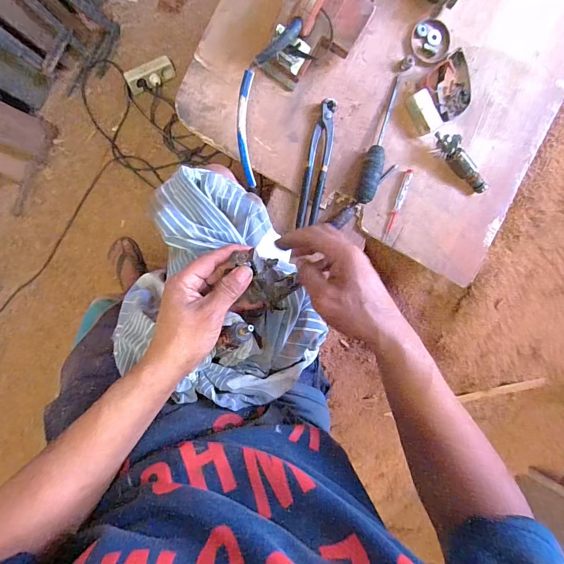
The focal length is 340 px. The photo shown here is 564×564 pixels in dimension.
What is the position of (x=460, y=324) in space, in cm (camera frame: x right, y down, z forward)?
(39.4, 9.5, 76.1)

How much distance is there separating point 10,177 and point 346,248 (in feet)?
4.33

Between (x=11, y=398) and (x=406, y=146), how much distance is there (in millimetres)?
1493

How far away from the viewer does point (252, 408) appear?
1.352 feet

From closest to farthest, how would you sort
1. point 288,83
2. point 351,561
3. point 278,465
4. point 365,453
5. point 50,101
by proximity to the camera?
point 351,561 < point 278,465 < point 288,83 < point 365,453 < point 50,101

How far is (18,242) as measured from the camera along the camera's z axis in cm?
117.2

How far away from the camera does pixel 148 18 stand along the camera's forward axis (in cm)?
121.0

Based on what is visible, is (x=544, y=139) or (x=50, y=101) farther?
(x=50, y=101)

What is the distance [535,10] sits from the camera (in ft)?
2.21

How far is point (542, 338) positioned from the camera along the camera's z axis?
813mm

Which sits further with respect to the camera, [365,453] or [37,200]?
[37,200]

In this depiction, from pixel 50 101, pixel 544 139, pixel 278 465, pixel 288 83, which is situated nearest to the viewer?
pixel 278 465

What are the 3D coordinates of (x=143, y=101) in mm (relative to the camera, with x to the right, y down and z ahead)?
(-464, -605, 1155)

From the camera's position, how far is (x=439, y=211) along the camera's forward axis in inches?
25.80

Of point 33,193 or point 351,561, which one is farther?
point 33,193

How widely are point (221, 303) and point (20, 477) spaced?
23.8 centimetres

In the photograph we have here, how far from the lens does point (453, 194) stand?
658mm

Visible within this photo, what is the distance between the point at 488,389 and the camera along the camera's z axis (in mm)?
833

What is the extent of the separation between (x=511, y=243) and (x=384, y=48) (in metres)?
0.48

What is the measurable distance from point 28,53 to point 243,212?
1085 mm

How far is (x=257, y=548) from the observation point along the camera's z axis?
0.23 m

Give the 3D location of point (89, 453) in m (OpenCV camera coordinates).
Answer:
(-0.173, 0.155, 0.310)

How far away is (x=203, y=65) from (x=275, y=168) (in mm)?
193
